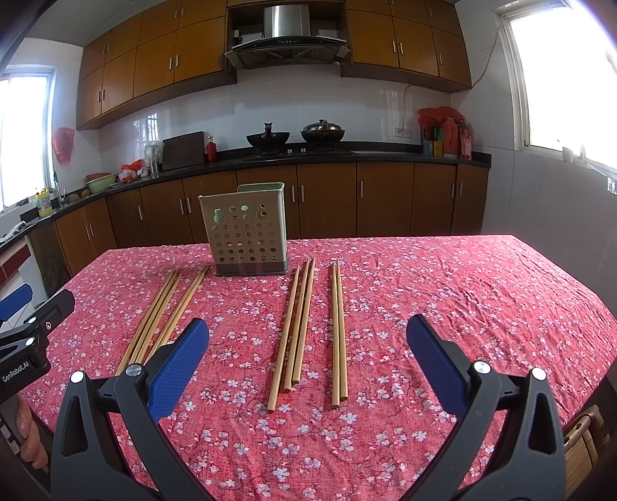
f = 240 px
Which is nearer in depth, point (228,208) or point (309,155)? point (228,208)
I'd like the distance from the camera to point (426,367). Report lengths in centimeters. Round it. Digits only. 8
So is point (370,177) further from the camera than 300 centimetres, would you say? Answer yes or no. No
Guess how far point (340,241) is from the lens. Report lengths in centimeters. Round it. Digits only. 52
Can you tell if point (317,353) is closer to the camera than point (198,354)? Answer yes or no. No
